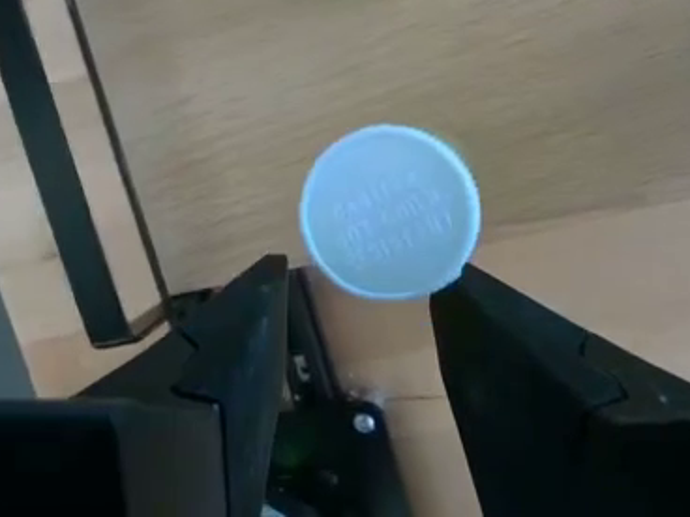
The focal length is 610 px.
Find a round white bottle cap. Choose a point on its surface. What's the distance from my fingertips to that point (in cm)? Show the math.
Where the fingertips would meet: pixel (361, 292), depth ≈ 11.0 cm
Round white bottle cap: pixel (389, 210), depth ≈ 8.2 cm
Ahead = object depth - fingertip depth = 8.2 - 11.0 = -2.8 cm
Right of the fingertips ≈ 0.1 cm
Down from the fingertips ≈ -1.6 cm
Distance = √(ahead² + right² + down²) = √((-2.8)² + 0.1² + (-1.6)²) = 3.2 cm
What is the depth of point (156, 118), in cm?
14.5
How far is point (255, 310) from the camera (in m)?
0.083
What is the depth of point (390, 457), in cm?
29.8
